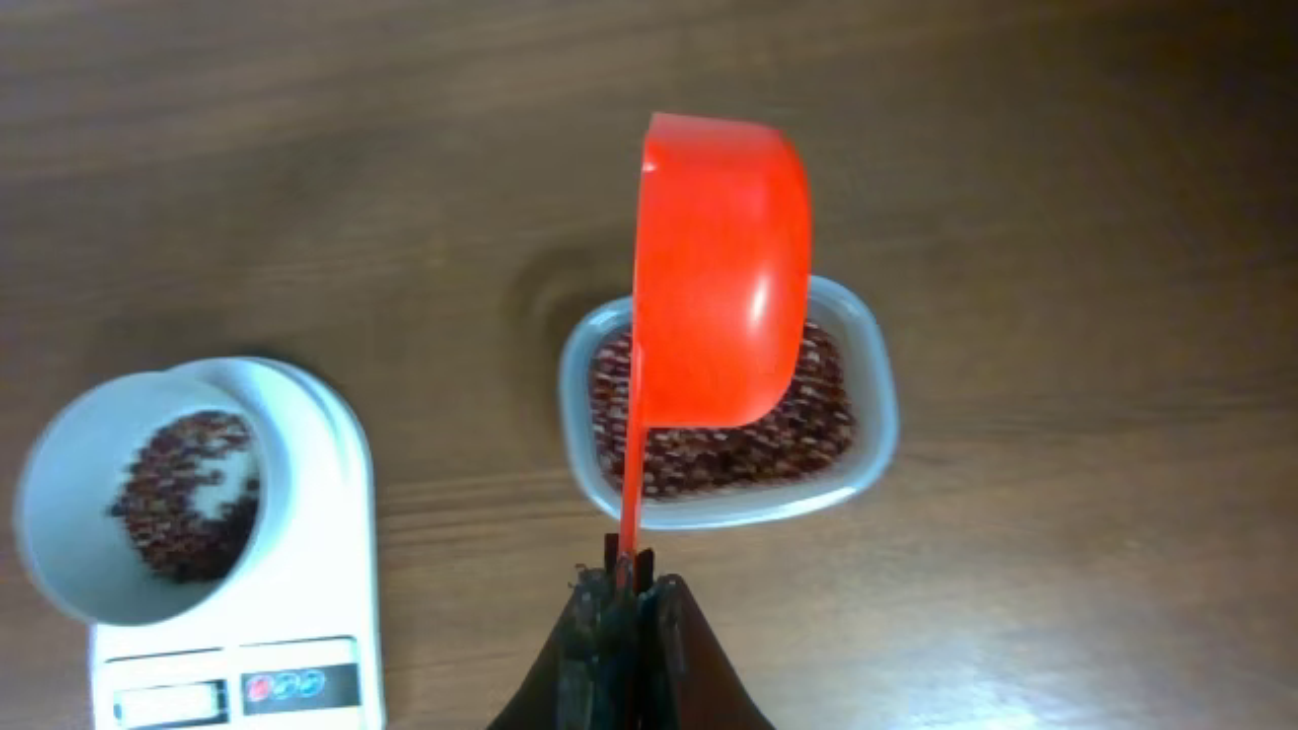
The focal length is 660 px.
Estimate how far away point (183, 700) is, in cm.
35.9
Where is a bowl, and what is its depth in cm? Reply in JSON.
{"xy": [704, 509], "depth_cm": 31.8}
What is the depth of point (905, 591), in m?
0.378
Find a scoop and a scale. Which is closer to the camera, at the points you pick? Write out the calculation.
Scoop: pixel (723, 232), depth: about 9.7 cm
Scale: pixel (264, 660), depth: about 36.0 cm
Depths: 9.7 < 36.0
Answer: scoop
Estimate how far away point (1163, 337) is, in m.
0.400
